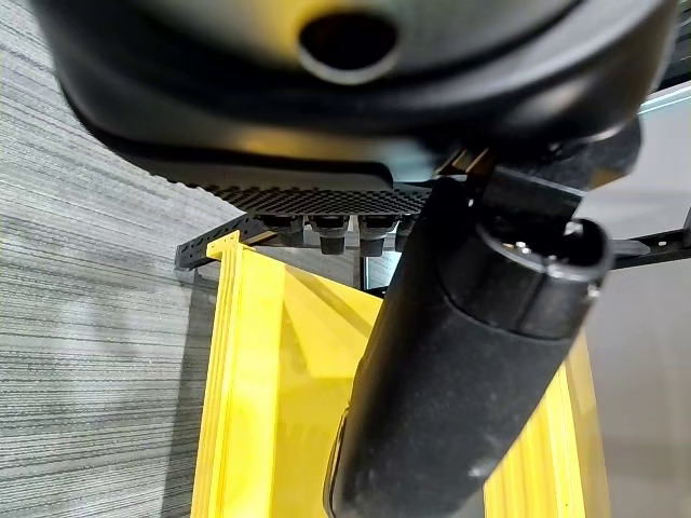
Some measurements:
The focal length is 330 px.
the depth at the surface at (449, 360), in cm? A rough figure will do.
6 centimetres.
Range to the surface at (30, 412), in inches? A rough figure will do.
17 inches.
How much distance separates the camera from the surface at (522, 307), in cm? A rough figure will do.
5 centimetres.
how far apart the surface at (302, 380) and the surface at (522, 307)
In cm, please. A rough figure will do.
51 centimetres.
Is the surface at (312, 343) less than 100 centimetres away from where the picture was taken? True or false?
True.
